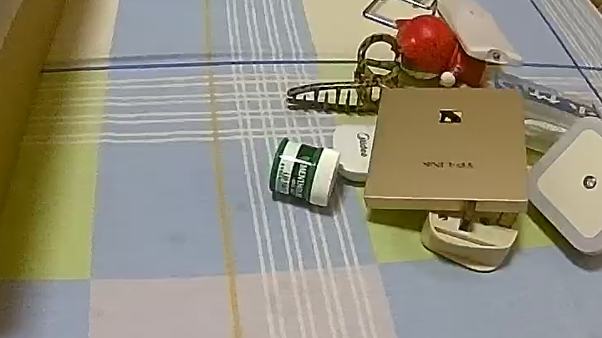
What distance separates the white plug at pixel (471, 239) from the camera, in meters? 0.320 m
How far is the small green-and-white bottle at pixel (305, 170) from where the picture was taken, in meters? 0.331 m
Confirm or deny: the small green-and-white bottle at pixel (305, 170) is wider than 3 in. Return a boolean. false
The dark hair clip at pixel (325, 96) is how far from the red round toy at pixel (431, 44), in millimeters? 82 mm
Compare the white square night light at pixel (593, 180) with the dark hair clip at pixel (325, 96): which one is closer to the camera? the white square night light
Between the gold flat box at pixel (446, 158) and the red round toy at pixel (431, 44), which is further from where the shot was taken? the red round toy
